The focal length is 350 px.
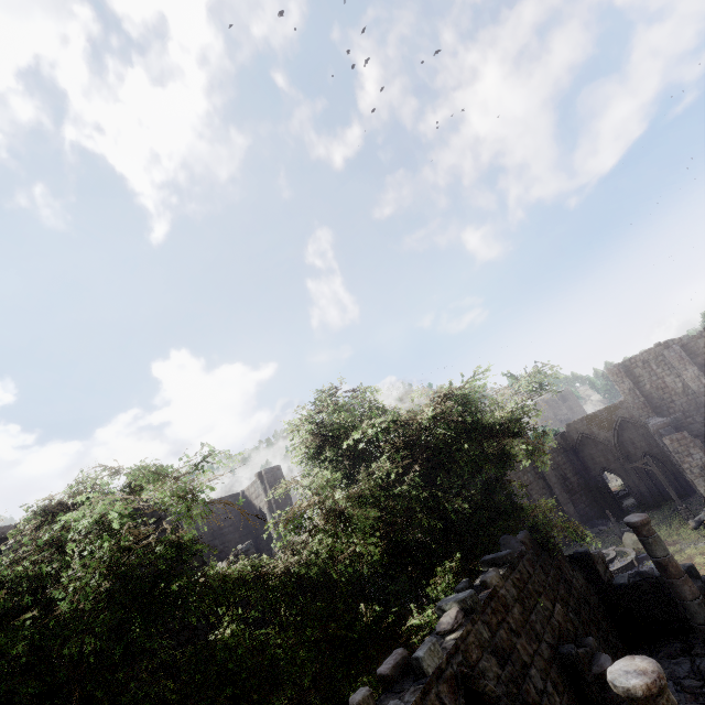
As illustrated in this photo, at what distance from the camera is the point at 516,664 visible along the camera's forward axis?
6566 millimetres

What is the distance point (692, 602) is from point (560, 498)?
2975 centimetres

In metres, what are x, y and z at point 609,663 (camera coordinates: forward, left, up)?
(7.69, -5.61, -6.79)

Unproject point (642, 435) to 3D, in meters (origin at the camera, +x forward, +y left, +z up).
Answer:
(35.75, -29.44, -8.43)

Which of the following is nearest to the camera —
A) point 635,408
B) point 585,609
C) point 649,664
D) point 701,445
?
point 649,664

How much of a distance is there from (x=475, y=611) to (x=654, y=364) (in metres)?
40.9

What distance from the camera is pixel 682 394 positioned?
34344 mm

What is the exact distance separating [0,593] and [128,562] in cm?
218

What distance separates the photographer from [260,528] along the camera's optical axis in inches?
991

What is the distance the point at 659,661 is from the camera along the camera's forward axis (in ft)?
33.3

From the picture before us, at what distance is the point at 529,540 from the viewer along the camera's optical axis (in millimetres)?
9758

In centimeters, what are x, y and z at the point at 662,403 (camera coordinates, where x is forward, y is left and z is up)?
(3519, -3095, -511)

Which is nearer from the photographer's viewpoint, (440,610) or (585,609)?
(440,610)

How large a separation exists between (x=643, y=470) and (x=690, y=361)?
1152 cm

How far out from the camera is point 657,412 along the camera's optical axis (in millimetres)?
35375

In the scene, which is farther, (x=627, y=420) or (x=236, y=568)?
(x=627, y=420)

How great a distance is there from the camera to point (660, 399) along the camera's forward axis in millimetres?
35312

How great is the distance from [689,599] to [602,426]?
33848 millimetres

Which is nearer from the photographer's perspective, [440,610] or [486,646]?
[486,646]

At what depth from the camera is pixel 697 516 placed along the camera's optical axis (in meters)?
25.3

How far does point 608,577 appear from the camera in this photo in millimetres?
12070

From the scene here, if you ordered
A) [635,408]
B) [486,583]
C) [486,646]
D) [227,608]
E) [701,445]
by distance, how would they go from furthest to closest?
1. [635,408]
2. [701,445]
3. [227,608]
4. [486,583]
5. [486,646]

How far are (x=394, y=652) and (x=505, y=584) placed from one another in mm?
3501
